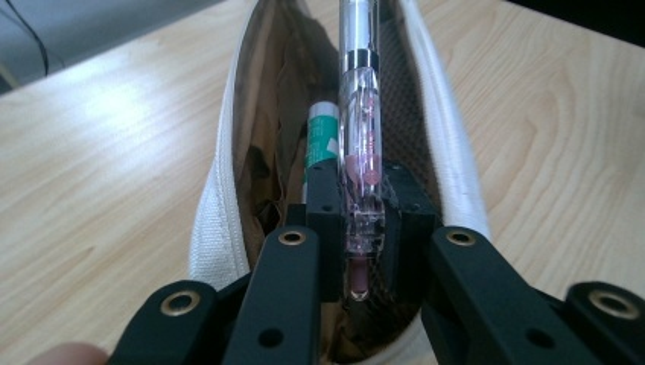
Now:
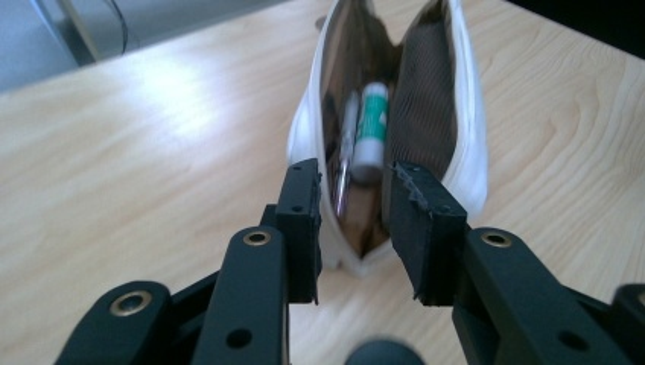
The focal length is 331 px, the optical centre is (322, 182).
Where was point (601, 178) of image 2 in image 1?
[597, 182]
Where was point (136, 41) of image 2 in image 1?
[59, 62]
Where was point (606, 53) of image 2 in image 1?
[568, 32]
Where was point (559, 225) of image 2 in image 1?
[564, 253]
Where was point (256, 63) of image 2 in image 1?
[175, 88]
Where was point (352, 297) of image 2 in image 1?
out of view
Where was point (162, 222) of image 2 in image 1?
[50, 343]
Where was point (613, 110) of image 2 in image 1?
[590, 96]
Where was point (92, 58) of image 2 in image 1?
[8, 85]
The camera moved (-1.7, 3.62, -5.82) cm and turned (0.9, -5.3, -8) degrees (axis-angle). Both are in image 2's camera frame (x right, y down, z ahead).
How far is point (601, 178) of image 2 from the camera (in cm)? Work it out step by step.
In image 1: (597, 182)
Lens distortion: small
Without the rotation = (597, 182) rotated by (-0.9, 5.3, 8) degrees = (650, 231)
Shift in y = 231 − 178 = 53 px
Pixels from centre = 231 − 182 = 49 px
Depth = (focal length × move down − pixels from centre × move ahead) / shift = (331 × 3.62 − 49 × (-5.82)) / 53 = (1198.22 − (-285.18)) / 53 = 1483.4 / 53 = 28.0 cm
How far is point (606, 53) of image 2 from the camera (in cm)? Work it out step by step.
In image 1: (568, 32)
Lens distortion: small
Without the rotation = (568, 32) rotated by (-0.9, 5.3, 8) degrees = (638, 67)
Shift in x = 638 − 606 = 32 px
Pixels from centre = 638 − 322 = 316 px
Depth = (focal length × move right − pixels from centre × move ahead) / shift = (331 × (-1.7) − 316 × (-5.82)) / 32 = (-562.7 − (-1839.12)) / 32 = 1276.42 / 32 = 39.9 cm
